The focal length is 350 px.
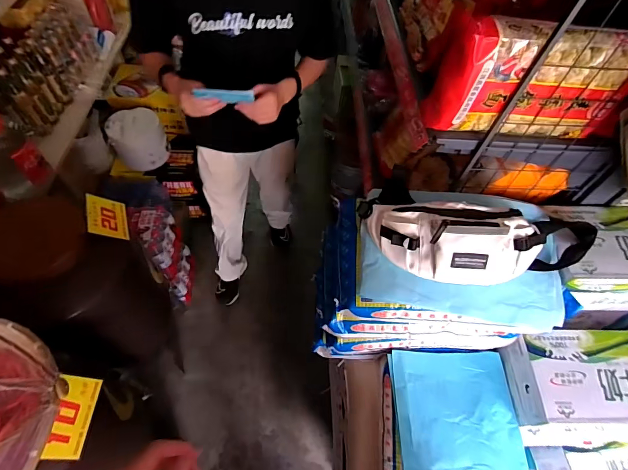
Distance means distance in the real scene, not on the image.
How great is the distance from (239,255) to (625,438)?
1.609 meters

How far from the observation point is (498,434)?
31.32 inches

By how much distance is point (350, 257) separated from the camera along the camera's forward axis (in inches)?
29.42

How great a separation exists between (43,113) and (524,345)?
175.5 cm

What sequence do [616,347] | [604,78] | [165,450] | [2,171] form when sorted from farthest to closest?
[2,171] → [616,347] → [604,78] → [165,450]

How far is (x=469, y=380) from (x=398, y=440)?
0.752ft

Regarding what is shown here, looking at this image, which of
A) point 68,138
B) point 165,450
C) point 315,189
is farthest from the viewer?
point 315,189

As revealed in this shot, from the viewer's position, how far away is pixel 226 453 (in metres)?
1.501

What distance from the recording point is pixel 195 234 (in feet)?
6.590

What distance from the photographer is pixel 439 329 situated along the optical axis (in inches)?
30.89

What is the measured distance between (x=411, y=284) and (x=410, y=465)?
39.6 centimetres

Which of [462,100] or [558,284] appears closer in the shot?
[462,100]

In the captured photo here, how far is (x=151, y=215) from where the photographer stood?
1525mm

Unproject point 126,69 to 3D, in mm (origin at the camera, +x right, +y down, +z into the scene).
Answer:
(-951, -838, 1801)

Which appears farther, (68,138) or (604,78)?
(68,138)

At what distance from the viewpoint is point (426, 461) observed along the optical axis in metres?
0.754

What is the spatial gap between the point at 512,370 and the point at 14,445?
38.93 inches

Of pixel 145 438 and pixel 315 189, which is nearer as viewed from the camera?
pixel 145 438

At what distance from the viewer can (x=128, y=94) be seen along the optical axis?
174.1 centimetres

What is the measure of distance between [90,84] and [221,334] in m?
1.281

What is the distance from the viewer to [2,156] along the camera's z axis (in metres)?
1.094

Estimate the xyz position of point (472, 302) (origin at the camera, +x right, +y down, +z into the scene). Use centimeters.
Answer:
(30.4, 13.0, 68.1)

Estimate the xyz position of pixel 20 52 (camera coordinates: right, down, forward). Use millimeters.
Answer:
(-1063, -660, 1283)
